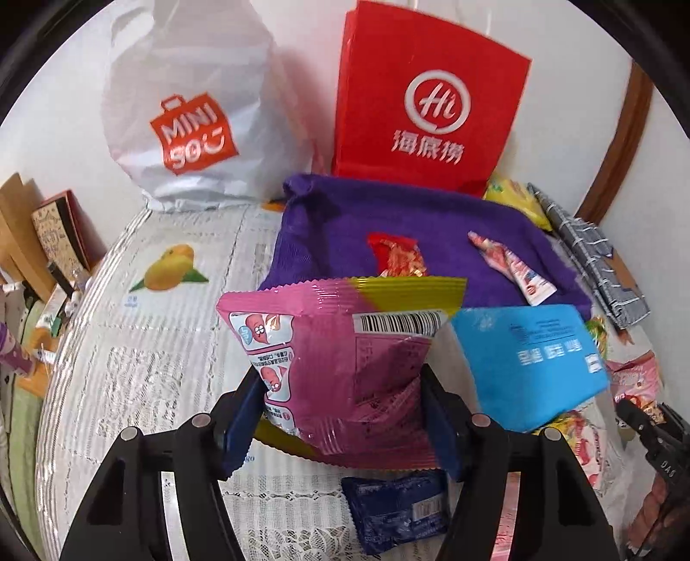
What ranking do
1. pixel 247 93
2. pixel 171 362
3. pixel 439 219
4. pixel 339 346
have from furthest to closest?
pixel 439 219, pixel 247 93, pixel 171 362, pixel 339 346

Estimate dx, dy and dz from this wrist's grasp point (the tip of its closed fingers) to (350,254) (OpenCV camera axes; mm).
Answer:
(10, -78, 122)

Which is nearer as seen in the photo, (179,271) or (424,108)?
(179,271)

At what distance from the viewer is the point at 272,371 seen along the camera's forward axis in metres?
0.090

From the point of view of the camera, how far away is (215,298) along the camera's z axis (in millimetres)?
205

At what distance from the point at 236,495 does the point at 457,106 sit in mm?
422

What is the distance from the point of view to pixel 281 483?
0.410 ft

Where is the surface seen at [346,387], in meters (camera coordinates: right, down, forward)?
(0.002, 0.028, 0.084)

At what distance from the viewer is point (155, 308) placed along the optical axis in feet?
0.626

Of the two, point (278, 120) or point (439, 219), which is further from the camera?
point (439, 219)

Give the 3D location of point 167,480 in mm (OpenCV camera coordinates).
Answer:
(-108, 112, 110)

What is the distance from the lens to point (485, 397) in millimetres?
114

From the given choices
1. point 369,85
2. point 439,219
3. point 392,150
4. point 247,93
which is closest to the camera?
point 247,93

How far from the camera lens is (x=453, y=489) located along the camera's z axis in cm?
10.9

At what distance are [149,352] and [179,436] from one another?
5.62 inches

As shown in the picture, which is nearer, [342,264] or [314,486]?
[314,486]

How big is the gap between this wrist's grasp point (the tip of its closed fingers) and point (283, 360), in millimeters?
49

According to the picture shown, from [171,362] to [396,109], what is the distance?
1.115 feet

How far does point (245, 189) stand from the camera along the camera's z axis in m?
0.280

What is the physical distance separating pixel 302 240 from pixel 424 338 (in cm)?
13.5

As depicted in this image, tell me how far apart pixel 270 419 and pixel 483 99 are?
0.381 meters

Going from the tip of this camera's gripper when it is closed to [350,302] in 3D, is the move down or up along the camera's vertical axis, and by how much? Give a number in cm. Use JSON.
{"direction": "up", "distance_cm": 3.4}

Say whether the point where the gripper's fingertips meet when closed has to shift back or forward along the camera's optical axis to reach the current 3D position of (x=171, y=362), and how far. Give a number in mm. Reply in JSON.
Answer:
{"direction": "forward", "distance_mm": 33}

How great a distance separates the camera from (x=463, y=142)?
27.2 cm

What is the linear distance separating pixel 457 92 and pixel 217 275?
0.337 meters

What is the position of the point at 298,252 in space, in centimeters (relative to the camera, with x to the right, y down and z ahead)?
(-3.1, -3.5, 19.0)

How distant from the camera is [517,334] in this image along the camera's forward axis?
0.138 m
